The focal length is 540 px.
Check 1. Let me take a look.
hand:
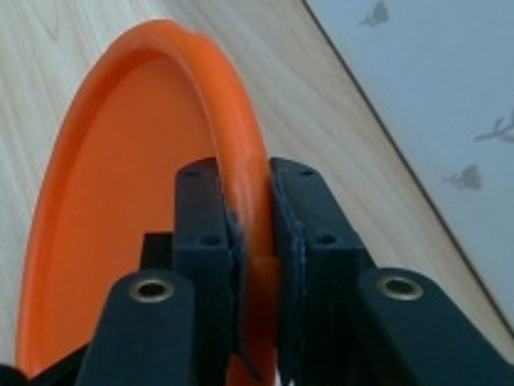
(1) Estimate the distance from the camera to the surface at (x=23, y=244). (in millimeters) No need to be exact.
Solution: 224
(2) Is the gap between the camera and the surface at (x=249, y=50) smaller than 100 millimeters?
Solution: No.
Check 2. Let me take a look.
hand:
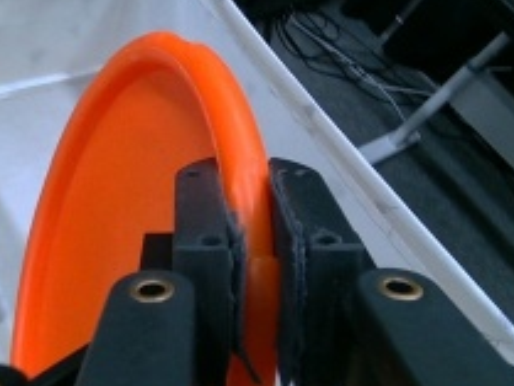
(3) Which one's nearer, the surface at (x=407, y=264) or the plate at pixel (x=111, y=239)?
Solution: plate at pixel (x=111, y=239)
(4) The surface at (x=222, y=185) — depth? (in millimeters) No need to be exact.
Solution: 101
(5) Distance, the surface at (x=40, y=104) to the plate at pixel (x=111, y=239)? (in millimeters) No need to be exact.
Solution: 355
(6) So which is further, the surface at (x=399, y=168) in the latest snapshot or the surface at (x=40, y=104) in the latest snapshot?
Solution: surface at (x=399, y=168) in the latest snapshot
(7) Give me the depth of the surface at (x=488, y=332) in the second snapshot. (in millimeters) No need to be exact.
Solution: 384
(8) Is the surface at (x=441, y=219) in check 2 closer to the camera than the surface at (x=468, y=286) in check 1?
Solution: No.
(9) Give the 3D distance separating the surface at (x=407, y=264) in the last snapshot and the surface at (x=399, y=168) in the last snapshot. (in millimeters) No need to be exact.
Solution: 1458
